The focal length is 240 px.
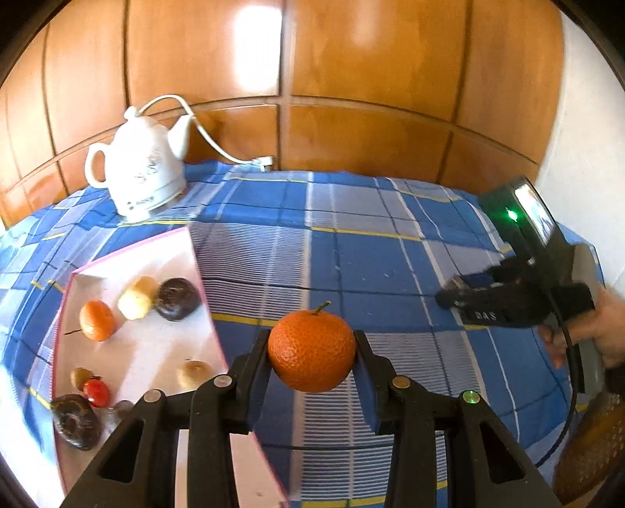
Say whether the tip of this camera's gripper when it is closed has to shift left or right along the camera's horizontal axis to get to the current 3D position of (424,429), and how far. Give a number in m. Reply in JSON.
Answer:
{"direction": "right", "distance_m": 0.032}

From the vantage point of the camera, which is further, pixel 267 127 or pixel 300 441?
pixel 267 127

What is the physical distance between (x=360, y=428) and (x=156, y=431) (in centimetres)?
15.0

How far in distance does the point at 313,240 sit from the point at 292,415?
0.22 metres

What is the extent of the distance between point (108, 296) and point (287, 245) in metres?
0.24

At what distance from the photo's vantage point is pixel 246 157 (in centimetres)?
48.1

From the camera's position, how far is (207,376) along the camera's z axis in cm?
15.2

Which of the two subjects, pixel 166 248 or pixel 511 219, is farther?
pixel 166 248

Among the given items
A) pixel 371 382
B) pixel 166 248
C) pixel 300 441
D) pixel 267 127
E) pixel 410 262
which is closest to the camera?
pixel 371 382

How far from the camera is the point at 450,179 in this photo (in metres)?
0.51

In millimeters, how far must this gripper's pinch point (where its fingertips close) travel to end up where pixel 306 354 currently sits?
42

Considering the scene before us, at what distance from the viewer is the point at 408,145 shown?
1.503 feet

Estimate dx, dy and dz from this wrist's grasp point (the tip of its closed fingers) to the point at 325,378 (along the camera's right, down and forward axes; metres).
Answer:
(0.006, 0.007, -0.042)

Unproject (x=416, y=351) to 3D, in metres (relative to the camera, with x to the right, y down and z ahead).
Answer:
(0.101, 0.074, 0.204)

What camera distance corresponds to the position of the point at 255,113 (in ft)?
1.35

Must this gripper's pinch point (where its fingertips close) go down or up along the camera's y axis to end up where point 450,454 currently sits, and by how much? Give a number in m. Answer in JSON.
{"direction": "down", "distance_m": 0.022}

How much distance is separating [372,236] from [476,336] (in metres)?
0.19

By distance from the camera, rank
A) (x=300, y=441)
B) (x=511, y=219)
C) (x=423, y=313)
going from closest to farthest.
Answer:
(x=511, y=219) < (x=300, y=441) < (x=423, y=313)

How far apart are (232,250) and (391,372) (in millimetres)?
249

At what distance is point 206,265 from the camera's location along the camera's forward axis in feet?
0.86

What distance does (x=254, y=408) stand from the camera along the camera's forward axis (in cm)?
7.0

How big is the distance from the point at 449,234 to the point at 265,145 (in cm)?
41.1

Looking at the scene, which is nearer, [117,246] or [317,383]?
[317,383]

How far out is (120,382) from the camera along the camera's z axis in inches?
5.83

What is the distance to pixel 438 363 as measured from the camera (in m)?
0.19

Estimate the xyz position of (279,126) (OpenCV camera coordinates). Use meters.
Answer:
(-0.066, -0.311, 0.441)

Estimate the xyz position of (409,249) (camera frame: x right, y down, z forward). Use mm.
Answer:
(140, -33, 316)
